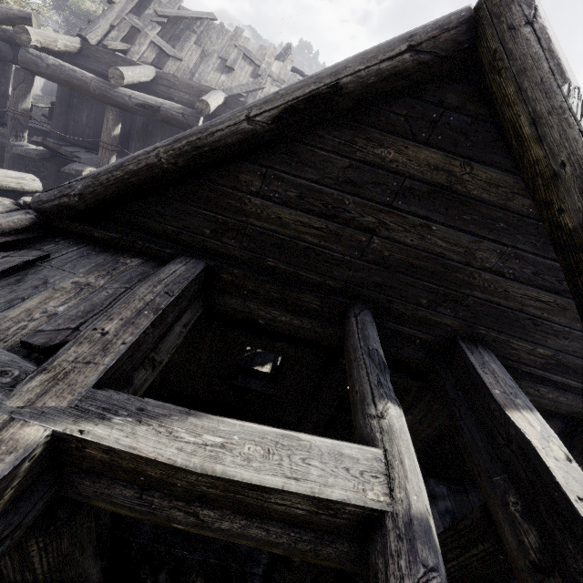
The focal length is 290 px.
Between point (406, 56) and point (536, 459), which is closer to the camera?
point (536, 459)

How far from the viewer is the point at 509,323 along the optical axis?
385 cm

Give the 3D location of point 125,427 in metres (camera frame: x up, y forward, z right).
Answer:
(-0.81, 1.73, -0.98)

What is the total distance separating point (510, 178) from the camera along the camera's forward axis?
124 inches

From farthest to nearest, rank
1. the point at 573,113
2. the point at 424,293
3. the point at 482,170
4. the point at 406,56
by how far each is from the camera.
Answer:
the point at 424,293
the point at 482,170
the point at 406,56
the point at 573,113

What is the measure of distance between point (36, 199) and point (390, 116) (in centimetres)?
435

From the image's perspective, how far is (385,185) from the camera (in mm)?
3328

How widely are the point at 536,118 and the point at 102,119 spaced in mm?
12246

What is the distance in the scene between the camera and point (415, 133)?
3.08 m

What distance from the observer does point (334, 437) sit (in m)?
5.70

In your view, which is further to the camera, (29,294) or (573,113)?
(29,294)

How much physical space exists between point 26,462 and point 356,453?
1.87 m

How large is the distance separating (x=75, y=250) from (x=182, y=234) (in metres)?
1.27

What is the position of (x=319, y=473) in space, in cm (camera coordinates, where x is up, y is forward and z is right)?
(-110, 176, 17)

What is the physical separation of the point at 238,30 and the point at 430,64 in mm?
13791

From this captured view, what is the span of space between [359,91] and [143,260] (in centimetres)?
312

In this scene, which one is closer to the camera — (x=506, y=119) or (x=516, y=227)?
(x=506, y=119)

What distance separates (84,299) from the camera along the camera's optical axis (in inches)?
106

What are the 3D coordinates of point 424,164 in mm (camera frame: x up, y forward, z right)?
(1392, 3193, 1452)

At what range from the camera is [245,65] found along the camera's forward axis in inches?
464

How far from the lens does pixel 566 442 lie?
188 inches

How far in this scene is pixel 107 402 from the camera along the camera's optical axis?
185cm

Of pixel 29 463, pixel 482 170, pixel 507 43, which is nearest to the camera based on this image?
pixel 29 463
